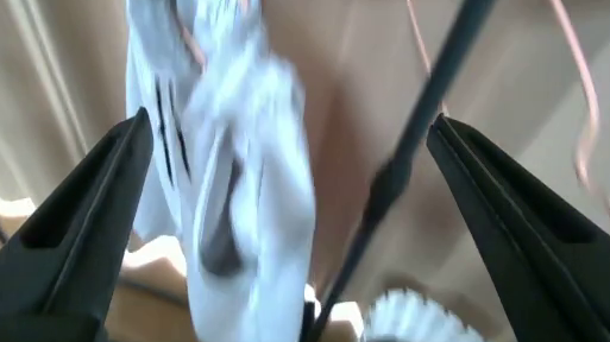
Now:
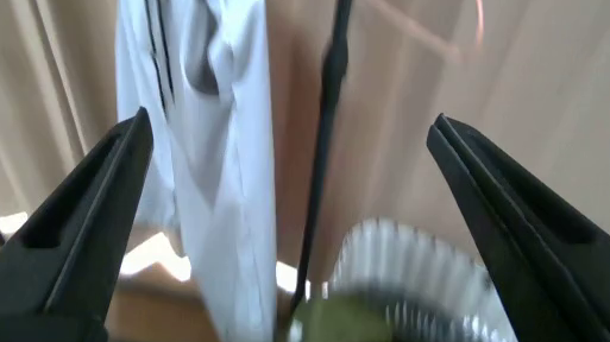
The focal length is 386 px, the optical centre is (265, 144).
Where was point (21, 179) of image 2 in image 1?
[25, 174]
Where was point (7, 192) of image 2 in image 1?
[10, 180]
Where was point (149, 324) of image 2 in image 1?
[150, 334]
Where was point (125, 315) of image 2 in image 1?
[127, 321]
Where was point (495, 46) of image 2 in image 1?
[577, 132]
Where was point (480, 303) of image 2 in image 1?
out of view
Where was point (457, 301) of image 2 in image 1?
out of view
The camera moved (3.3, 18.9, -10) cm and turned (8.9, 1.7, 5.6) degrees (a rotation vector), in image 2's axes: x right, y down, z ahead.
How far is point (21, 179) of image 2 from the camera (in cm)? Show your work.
Match in image 1: (25, 174)
Lens distortion: small
Without the rotation = (25, 174) rotated by (-8.9, -1.7, -5.6) degrees = (9, 262)
Parallax in y = 262 − 179 = 83 px
Pixels from centre = 262 − 144 = 118 px
Depth = (focal length × move down − pixels from centre × move ahead) / parallax = (386 × 18.9 − 118 × (-10)) / 83 = (7295.4 − (-1180)) / 83 = 8475.4 / 83 = 102.1 cm
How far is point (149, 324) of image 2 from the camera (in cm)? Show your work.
Match in image 1: (150, 334)
Lens distortion: small
Without the rotation = (150, 334) rotated by (-8.9, -1.7, -5.6) degrees = (150, 430)
Parallax in y = 430 − 324 = 106 px
Pixels from centre = 430 − 144 = 286 px
Depth = (focal length × move down − pixels from centre × move ahead) / parallax = (386 × 18.9 − 286 × (-10)) / 106 = (7295.4 − (-2860)) / 106 = 10155.4 / 106 = 95.8 cm
